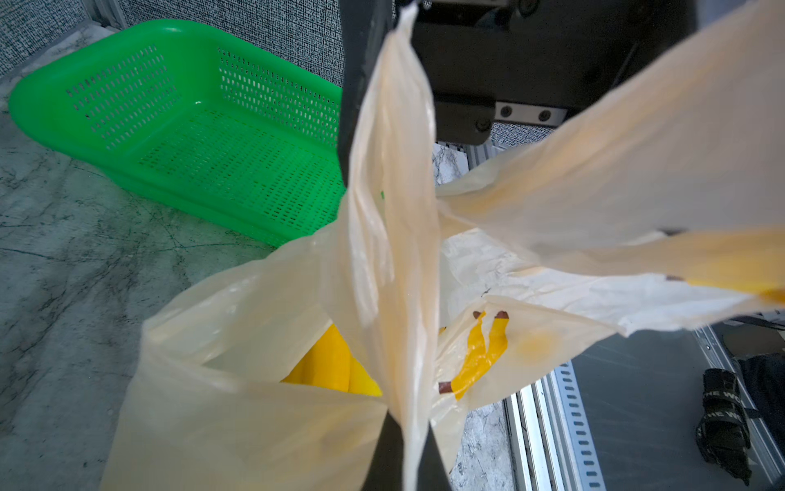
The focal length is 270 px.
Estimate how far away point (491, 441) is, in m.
0.345
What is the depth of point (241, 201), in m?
0.375
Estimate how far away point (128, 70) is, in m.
0.332
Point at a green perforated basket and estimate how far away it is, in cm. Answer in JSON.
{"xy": [191, 127], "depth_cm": 40.5}
